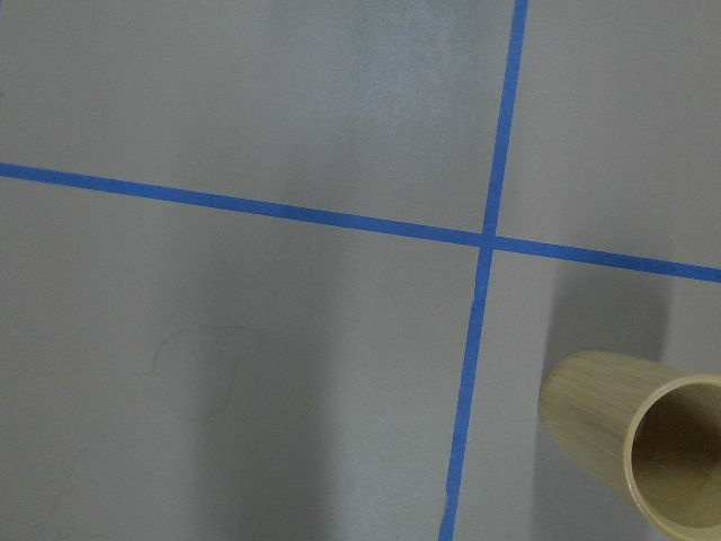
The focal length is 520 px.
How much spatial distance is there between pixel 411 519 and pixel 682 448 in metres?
0.18

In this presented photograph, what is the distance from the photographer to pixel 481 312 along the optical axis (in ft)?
1.24

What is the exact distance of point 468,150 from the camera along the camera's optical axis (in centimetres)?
38.5

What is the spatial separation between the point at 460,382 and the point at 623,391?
0.396ft

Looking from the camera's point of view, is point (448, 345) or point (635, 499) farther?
point (448, 345)

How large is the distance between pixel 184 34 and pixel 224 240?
159 mm

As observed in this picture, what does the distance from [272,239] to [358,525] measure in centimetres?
21.5

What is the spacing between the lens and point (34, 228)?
38.4 centimetres

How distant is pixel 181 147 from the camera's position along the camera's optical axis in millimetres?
386

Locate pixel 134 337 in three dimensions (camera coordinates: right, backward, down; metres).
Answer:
(-0.166, -0.380, 0.050)

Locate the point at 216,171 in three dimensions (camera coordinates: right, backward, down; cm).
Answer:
(-10.7, -38.5, -7.2)

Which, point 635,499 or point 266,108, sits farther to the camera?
point 266,108

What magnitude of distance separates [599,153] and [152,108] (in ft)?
1.09

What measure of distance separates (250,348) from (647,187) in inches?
12.33

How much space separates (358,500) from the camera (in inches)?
14.68

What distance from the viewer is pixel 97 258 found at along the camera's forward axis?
1.256 feet

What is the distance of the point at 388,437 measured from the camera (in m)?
0.38

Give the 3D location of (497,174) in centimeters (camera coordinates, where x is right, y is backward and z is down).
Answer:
(10.0, -38.4, -7.0)

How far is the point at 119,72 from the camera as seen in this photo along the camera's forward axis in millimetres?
389

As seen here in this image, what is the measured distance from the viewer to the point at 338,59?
0.39 meters

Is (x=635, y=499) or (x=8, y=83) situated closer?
(x=635, y=499)
